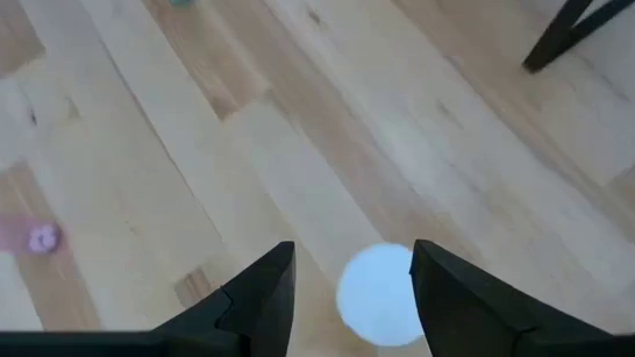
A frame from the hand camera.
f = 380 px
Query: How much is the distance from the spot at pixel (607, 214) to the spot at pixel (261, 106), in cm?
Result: 23.4 cm
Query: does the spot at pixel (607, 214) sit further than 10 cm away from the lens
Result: yep
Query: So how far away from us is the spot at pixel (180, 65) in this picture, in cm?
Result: 29.3 cm
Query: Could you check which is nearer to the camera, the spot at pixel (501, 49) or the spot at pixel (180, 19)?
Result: the spot at pixel (501, 49)
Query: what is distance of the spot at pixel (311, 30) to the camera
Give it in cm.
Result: 28.5 cm
